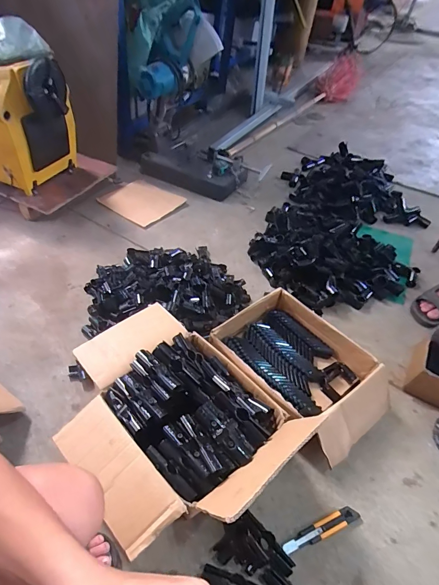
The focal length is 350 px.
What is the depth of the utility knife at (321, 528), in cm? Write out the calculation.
Edges: (283, 551), (356, 511)
Actual span across the line of sight ≈ 17.6 cm
Span in pixels = √((356 − 283)² + (551 − 511)²) = 83 px
Distance = focal length × actual span ÷ span in pixels = 350 × 17.6 ÷ 83 = 74.2 cm
